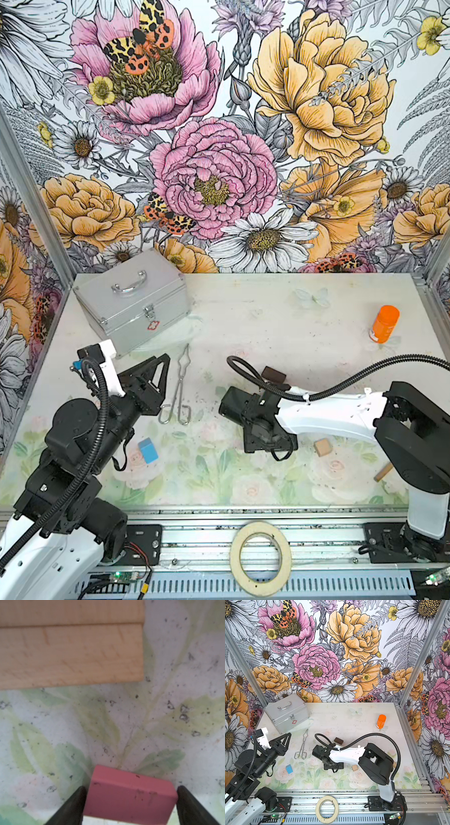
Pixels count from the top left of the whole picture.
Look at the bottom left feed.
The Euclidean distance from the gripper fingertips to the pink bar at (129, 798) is 11 mm.
